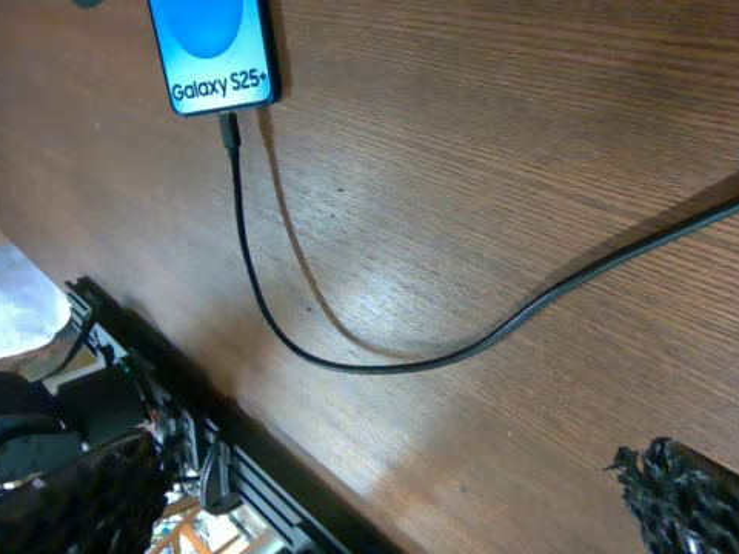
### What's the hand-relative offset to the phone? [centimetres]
10.4 cm to the left, 7.4 cm up, 22.4 cm forward

